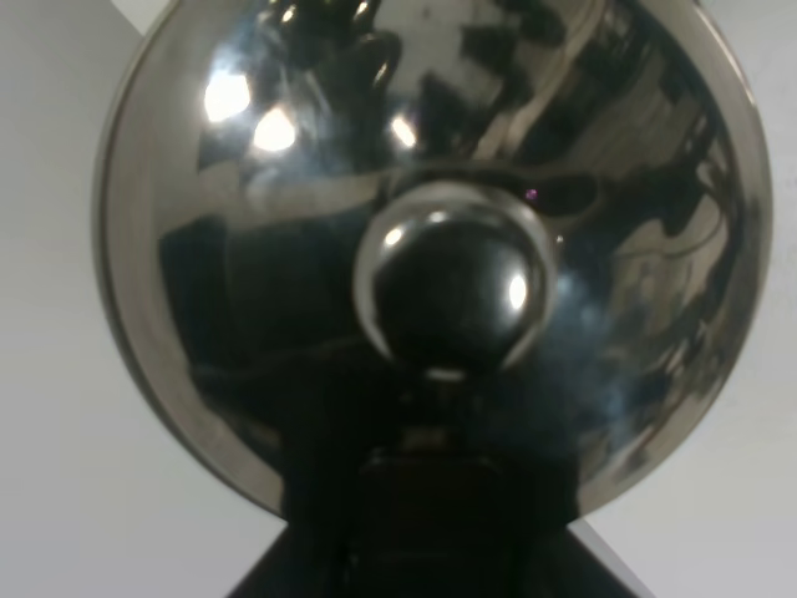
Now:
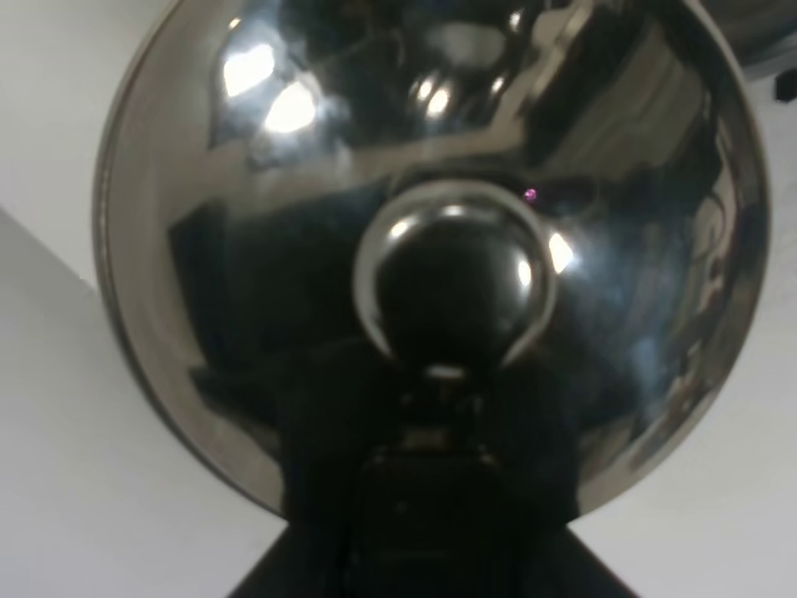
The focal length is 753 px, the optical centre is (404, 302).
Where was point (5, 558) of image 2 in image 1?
[170, 486]
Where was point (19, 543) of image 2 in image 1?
[184, 471]
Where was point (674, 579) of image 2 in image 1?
out of view
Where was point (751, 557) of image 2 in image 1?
out of view
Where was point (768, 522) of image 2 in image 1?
out of view
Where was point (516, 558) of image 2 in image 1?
on the gripper
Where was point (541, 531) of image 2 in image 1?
on the gripper
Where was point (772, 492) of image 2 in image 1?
out of view
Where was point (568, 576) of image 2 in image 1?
on the gripper
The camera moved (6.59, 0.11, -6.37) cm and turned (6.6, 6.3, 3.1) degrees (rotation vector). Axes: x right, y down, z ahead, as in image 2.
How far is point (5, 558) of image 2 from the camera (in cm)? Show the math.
Same point in image 1: (170, 486)
Lens distortion: small
Without the rotation = (170, 486) rotated by (-6.6, -6.3, -3.1) degrees = (78, 607)
Shift in x = 78 - 5 = 73 px
Pixels from centre = 78 - 404 = -326 px
Depth = (focal length * move right - pixels from centre * move ahead) / shift = (753 * 6.59 - (-326) * (-6.37)) / 73 = (4962.27 - 2076.62) / 73 = 2885.65 / 73 = 39.5 cm
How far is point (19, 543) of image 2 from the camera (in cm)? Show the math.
Same point in image 1: (184, 471)
Lens distortion: small
Without the rotation = (184, 471) rotated by (-6.6, -6.3, -3.1) degrees = (94, 589)
Shift in x = 94 - 19 = 75 px
Pixels from centre = 94 - 404 = -310 px
Depth = (focal length * move right - pixels from centre * move ahead) / shift = (753 * 6.59 - (-310) * (-6.37)) / 75 = (4962.27 - 1974.7) / 75 = 2987.57 / 75 = 39.8 cm
